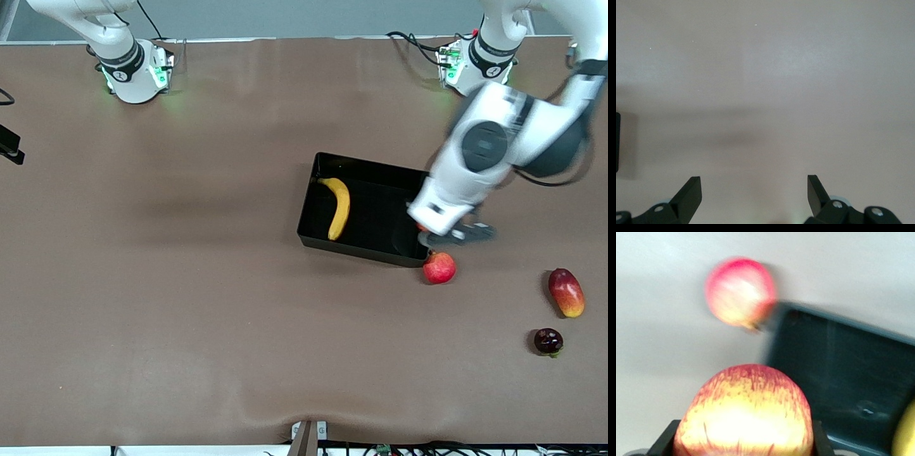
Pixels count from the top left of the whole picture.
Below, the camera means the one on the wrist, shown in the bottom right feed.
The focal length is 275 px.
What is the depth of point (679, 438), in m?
0.124
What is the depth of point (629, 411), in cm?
42.4
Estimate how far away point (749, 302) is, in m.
0.289
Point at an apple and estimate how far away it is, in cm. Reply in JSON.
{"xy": [744, 436], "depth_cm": 11.2}
